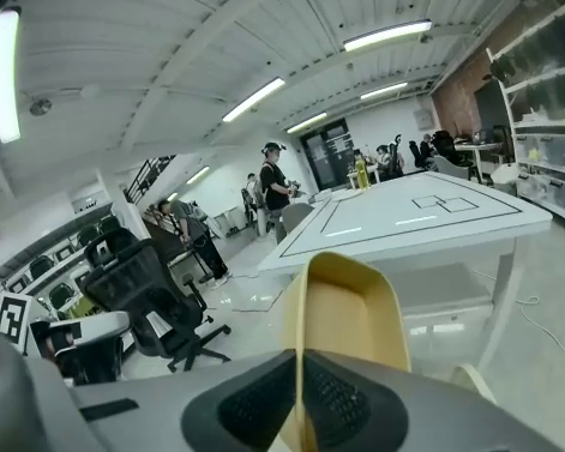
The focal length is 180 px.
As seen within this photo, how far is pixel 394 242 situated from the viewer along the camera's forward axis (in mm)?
285

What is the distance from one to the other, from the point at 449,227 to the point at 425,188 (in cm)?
34.9

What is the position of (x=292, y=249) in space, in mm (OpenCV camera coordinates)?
(24, 60, 447)

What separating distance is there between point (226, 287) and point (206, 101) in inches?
125.37

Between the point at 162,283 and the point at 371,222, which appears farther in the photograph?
the point at 162,283

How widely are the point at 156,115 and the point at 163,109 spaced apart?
6.49 inches

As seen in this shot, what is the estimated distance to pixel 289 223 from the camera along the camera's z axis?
171.3 centimetres

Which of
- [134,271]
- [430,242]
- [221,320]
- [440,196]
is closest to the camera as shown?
[430,242]

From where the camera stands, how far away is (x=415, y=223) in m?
0.316

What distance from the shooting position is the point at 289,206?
1.617 m

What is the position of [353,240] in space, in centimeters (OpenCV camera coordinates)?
(14.9, 2.8, 36.2)

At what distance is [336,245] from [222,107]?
402.3 cm

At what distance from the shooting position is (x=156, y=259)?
93.6cm

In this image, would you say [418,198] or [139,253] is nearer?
[418,198]

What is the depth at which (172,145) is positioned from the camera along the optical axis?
3.505 metres

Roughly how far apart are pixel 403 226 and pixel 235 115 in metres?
3.565

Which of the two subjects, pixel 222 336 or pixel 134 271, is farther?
pixel 222 336

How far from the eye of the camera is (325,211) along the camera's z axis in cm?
71.3

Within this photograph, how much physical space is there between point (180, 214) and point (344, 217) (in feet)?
8.170

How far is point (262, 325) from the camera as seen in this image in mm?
1420

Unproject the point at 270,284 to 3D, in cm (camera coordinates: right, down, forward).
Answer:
(-15.2, 70.4, 209.6)

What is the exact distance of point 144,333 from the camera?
34.24 inches

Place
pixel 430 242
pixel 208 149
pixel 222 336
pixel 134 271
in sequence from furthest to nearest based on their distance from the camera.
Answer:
1. pixel 208 149
2. pixel 222 336
3. pixel 134 271
4. pixel 430 242
